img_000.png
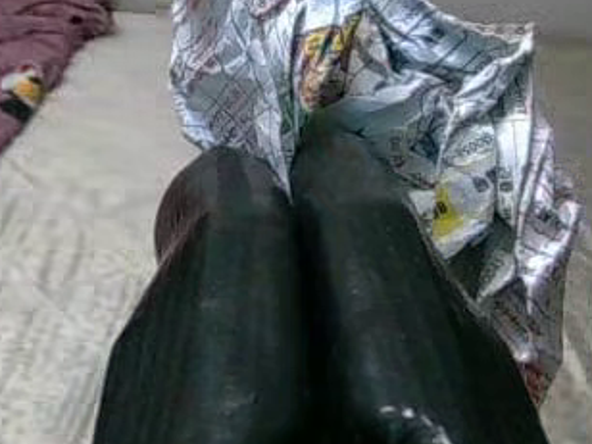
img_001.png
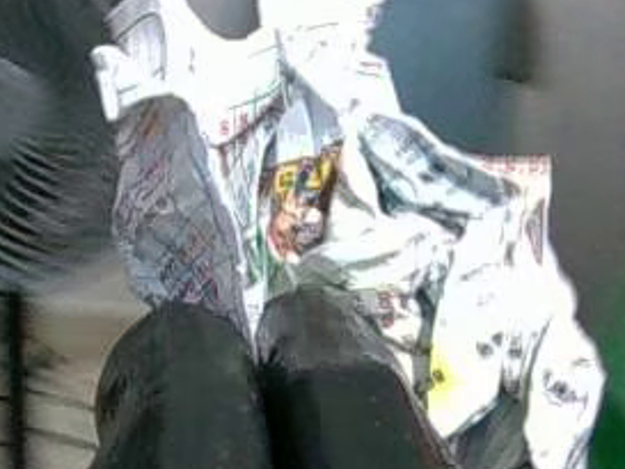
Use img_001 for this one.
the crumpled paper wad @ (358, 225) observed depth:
4.7in
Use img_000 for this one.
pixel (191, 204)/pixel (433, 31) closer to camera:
Pixel (191, 204)
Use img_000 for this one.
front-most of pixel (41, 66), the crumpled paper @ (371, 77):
The crumpled paper @ (371, 77)
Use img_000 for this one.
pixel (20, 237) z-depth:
31.5in
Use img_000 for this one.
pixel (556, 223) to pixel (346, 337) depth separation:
2.3in
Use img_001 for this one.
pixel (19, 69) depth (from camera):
23.1in
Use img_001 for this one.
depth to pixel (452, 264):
5.0in
